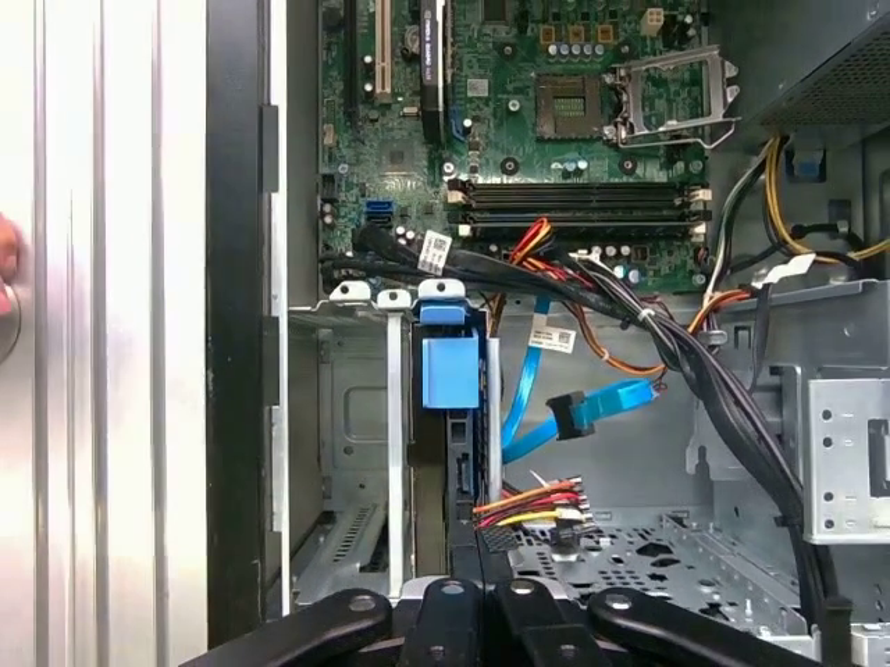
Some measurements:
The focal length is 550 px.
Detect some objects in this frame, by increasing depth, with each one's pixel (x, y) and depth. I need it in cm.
metal drive bracket: [847, 448]; 20.1 cm
metal drive bracket: [349, 292]; 20.5 cm
metal drive bracket: [390, 299]; 20.6 cm
metal drive bracket: [438, 288]; 20.8 cm
metal drive bracket: [398, 385]; 20.9 cm
metal drive bracket: [766, 605]; 23.5 cm
metal drive bracket: [352, 542]; 27.7 cm
metal drive bracket: [630, 129]; 34.5 cm
green motherboard: [526, 92]; 35.0 cm

